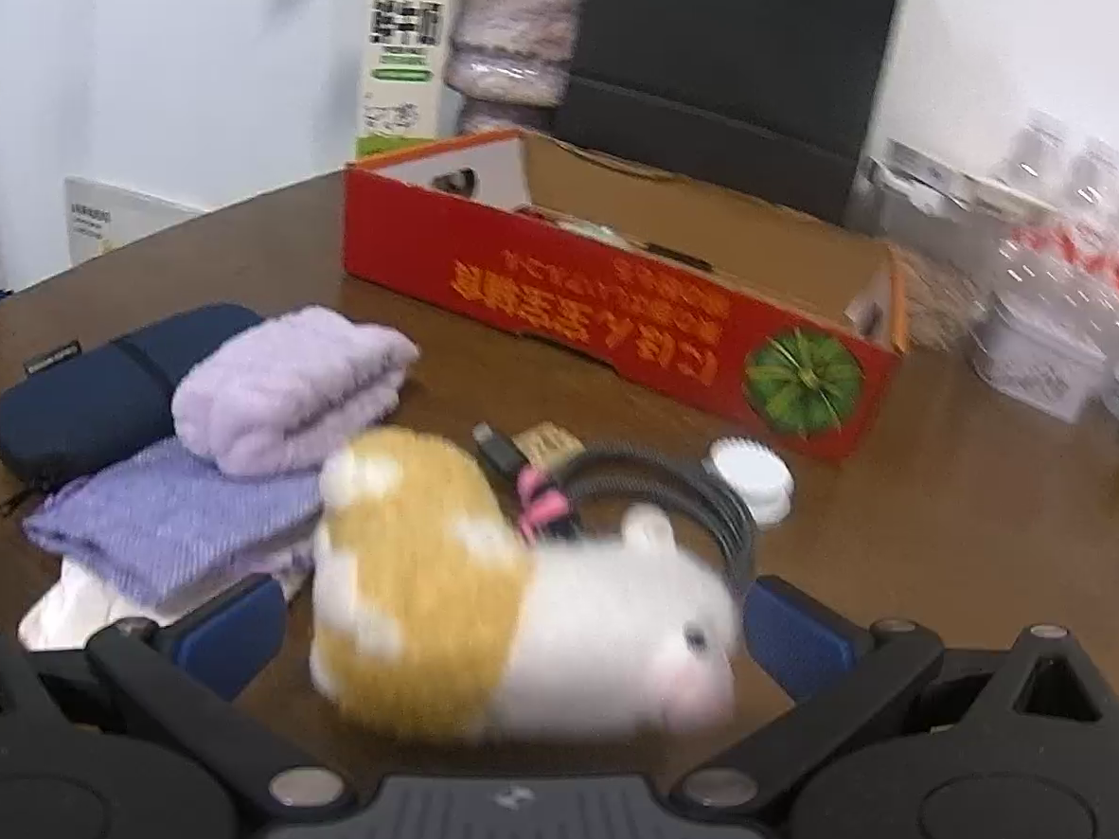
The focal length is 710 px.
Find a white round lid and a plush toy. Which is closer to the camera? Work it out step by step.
White round lid: pixel (752, 476), depth ≈ 28.7 cm
Plush toy: pixel (515, 604), depth ≈ 16.5 cm
Compare the depths: 16.5 < 28.7
Closer to the camera: plush toy
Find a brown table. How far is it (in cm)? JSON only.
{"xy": [941, 566], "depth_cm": 27.8}
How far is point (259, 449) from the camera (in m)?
0.23
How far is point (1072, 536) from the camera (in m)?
0.31
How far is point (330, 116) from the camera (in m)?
0.78
